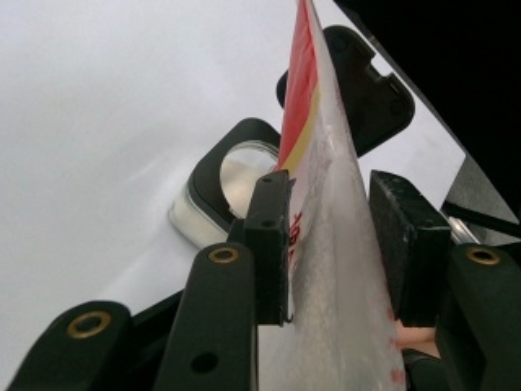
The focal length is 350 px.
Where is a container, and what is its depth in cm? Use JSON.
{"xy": [227, 175], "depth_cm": 21.8}
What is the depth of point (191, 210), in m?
0.248
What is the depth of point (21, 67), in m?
0.249
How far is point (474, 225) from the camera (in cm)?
149.9
